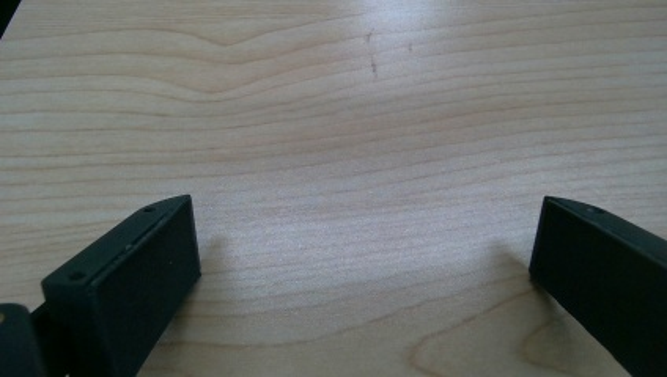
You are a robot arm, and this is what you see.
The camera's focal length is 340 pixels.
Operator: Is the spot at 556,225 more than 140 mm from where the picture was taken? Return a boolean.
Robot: False
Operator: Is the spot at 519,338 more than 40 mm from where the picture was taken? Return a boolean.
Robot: True
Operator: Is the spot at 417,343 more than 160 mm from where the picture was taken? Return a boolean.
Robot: False
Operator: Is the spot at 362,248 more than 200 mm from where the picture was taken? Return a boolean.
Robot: False
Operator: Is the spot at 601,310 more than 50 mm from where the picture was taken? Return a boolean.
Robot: True
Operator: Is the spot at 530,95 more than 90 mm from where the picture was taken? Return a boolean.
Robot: True
